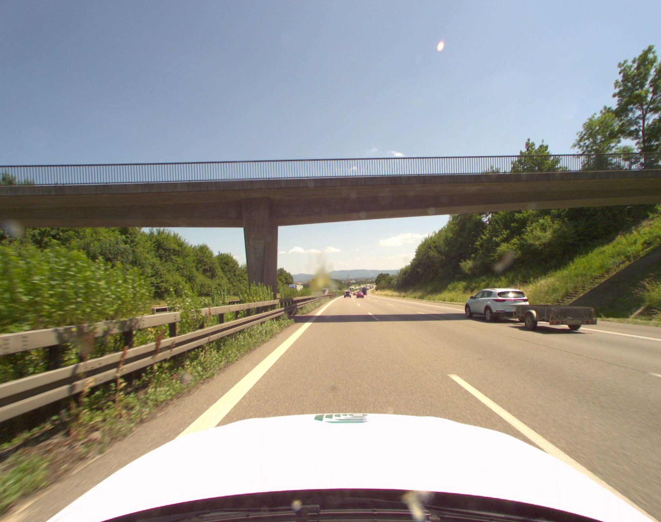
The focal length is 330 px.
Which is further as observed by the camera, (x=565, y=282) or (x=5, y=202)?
(x=565, y=282)

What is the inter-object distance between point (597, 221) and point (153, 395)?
129 feet

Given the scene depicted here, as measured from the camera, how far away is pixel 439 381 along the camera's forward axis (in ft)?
18.0

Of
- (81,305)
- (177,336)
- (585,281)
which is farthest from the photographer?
(585,281)

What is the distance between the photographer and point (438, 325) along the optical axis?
47.3ft

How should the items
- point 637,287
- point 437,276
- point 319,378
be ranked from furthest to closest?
point 437,276 > point 637,287 > point 319,378

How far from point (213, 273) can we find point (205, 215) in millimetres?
53702

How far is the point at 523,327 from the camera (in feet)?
42.8

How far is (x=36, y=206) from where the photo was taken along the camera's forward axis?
1724 cm

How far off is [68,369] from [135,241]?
46860mm

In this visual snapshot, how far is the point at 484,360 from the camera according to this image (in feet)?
22.6

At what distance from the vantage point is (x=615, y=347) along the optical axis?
324 inches

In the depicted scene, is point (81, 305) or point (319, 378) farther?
point (319, 378)

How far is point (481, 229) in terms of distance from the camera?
190 feet

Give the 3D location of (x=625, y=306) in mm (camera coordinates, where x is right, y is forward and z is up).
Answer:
(17313, 18822, -2644)

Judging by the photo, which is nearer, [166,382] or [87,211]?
[166,382]

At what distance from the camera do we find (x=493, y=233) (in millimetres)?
46725

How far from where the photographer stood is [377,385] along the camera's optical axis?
17.1 ft

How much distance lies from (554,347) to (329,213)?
41.9ft

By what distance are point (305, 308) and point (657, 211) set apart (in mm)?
32258

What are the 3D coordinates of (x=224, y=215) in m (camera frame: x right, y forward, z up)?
(-5.74, 18.16, 2.36)

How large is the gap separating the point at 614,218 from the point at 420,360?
3552cm

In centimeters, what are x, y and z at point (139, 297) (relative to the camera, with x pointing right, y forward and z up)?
(-296, 510, -57)
